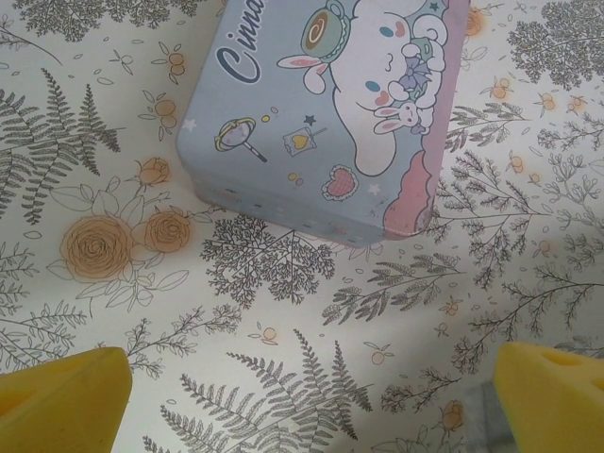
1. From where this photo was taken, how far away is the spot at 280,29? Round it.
The depth is 18 centimeters.
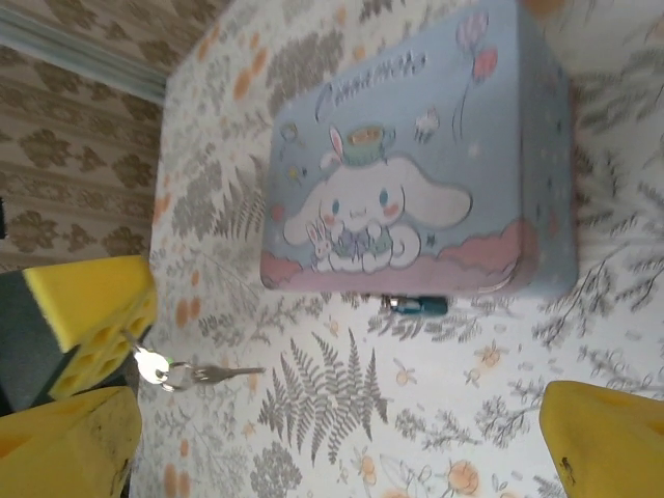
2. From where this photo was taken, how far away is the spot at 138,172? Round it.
The depth is 76 centimeters.
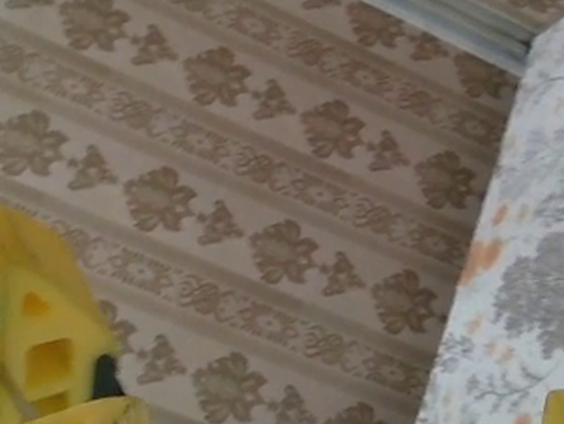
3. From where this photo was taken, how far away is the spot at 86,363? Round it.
The depth is 16 centimeters.
